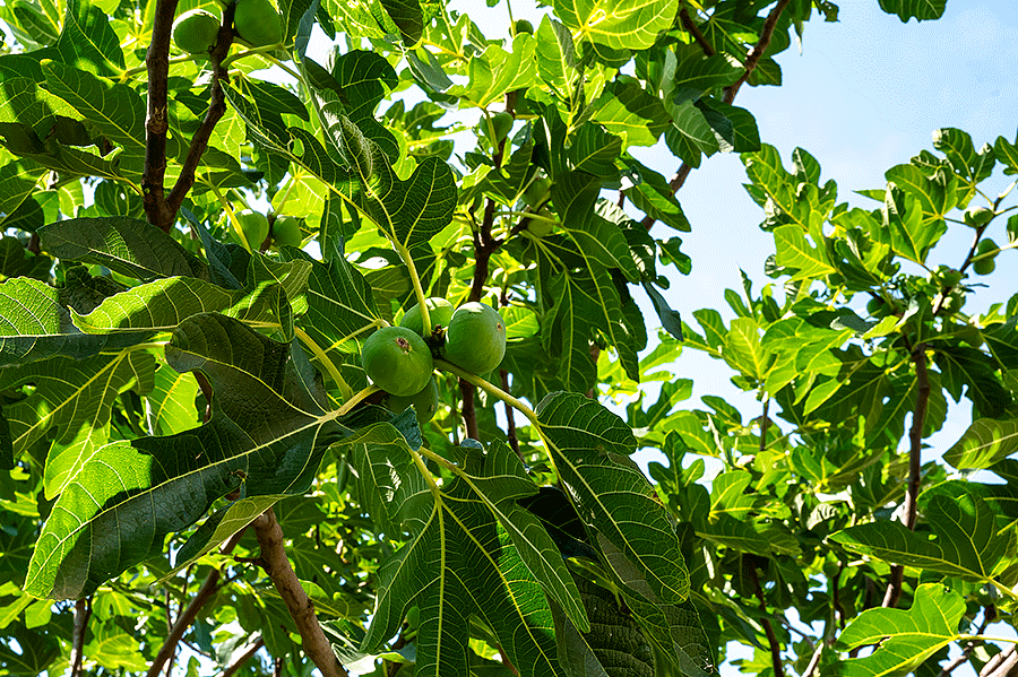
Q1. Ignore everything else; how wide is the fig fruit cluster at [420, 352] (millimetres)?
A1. approx. 84 millimetres

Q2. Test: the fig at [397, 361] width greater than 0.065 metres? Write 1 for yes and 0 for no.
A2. 0

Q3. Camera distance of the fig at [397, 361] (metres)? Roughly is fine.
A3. approx. 0.65 metres

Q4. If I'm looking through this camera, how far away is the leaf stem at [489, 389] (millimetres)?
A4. approx. 691 millimetres

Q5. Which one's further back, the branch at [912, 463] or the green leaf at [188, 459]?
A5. the branch

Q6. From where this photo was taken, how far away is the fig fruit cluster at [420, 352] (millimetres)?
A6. approx. 670 millimetres

